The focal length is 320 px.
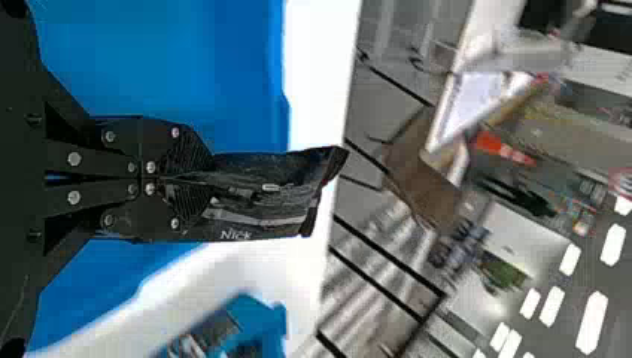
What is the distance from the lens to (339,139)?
51.7 cm

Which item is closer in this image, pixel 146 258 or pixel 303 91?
pixel 146 258

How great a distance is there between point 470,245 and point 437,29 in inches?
280.01

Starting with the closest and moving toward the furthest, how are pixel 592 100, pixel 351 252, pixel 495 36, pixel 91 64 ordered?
pixel 91 64
pixel 495 36
pixel 351 252
pixel 592 100

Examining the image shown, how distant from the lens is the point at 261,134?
302 mm

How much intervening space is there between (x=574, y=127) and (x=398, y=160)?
6.847 metres

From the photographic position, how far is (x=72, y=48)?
21.2 centimetres

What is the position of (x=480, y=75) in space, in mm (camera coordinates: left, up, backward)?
(-542, 339, -1058)

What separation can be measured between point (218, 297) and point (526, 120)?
823.3 centimetres

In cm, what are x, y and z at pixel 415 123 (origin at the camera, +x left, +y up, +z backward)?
(-48.5, 27.0, -158.5)

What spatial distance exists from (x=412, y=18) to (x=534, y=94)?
654.4 cm

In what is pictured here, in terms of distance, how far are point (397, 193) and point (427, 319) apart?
674 mm

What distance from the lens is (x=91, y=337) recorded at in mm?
346

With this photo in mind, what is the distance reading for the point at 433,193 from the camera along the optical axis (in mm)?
1866

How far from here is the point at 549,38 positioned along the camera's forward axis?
3.722 ft

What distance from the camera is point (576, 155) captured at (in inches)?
258.26

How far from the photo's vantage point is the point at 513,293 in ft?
25.077

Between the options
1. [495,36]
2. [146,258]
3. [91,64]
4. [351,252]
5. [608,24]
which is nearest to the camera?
[91,64]

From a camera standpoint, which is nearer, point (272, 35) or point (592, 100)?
point (272, 35)

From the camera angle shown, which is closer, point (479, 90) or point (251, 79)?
point (251, 79)

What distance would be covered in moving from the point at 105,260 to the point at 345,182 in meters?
2.136

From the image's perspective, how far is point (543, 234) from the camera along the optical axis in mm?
8132

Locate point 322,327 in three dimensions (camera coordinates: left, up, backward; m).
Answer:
(-0.070, -1.681, -3.609)
